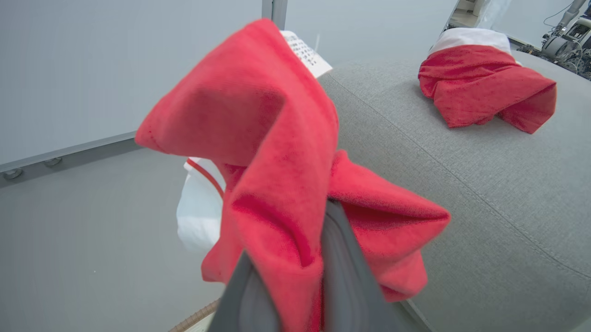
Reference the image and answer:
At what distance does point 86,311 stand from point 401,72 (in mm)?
738

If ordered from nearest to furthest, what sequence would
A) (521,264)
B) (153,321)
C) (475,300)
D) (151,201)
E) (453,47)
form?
(521,264) < (475,300) < (453,47) < (153,321) < (151,201)

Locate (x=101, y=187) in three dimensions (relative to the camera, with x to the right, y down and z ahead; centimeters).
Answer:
(-48.8, 7.1, 55.2)

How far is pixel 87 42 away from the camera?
426mm

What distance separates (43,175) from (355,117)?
778mm

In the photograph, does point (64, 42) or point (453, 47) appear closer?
point (453, 47)

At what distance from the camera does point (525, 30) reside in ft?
8.376

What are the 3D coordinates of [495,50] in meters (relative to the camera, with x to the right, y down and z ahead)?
(0.272, -0.148, 0.294)

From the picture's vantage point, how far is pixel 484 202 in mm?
271

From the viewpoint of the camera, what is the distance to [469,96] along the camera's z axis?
304 millimetres

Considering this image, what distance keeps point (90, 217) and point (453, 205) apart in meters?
0.707

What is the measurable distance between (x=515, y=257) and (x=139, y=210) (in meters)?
0.684

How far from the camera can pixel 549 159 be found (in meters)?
0.301

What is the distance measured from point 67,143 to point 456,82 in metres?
0.810

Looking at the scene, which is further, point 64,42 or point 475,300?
point 64,42

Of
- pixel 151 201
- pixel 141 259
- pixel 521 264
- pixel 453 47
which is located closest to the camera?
pixel 521 264

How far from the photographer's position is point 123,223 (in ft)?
1.642

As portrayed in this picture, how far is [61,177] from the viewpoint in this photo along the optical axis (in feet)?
1.806

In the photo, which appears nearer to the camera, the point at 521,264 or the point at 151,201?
the point at 521,264

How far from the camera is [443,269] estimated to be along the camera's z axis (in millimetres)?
301

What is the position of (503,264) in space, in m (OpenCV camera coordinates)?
(0.243, 0.123, 0.251)

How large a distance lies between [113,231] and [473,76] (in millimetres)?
733

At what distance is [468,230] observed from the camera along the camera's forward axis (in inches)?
10.81
